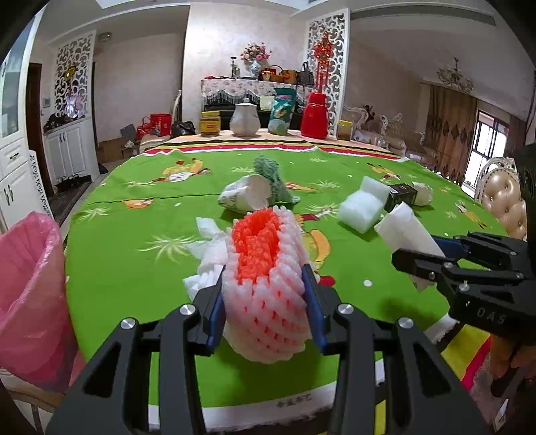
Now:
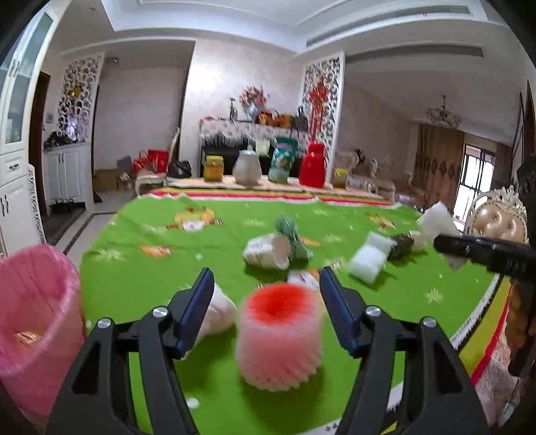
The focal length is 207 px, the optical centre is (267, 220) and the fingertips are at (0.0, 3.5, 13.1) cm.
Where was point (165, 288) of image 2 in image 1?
[137, 238]
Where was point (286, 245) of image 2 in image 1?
[266, 187]
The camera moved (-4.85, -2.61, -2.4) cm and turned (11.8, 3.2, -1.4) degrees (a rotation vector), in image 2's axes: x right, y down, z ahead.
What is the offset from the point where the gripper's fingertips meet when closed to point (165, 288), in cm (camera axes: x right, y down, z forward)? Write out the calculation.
Same point in image 1: (137, 238)
Lens distortion: too large to triangulate
Depth by eye: about 23.8 cm
Right of the camera: about -13.5 cm
Down from the camera: about 9.0 cm
Offset = (right, down, depth) - fingertips = (-13.5, 9.0, 23.8) - (0.0, 3.5, 13.1) = (-13.5, 5.5, 10.7) cm
Between the fingers? no
